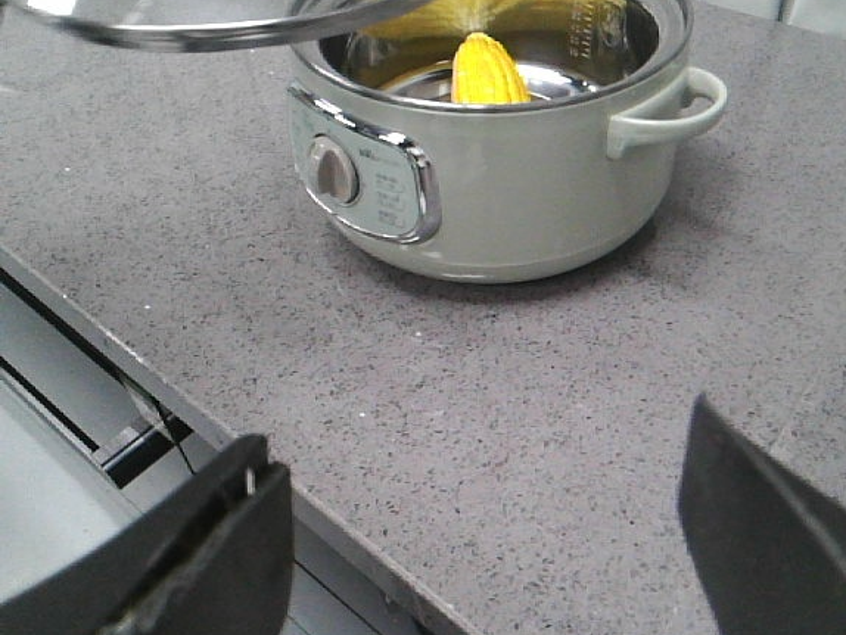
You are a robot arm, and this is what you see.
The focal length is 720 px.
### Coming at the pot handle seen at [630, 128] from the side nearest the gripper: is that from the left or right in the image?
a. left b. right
a

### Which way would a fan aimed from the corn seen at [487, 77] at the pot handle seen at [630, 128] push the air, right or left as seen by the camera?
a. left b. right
b

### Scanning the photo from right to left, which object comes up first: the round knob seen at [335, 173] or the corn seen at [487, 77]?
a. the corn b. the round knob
a

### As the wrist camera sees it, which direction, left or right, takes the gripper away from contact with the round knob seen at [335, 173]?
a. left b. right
b

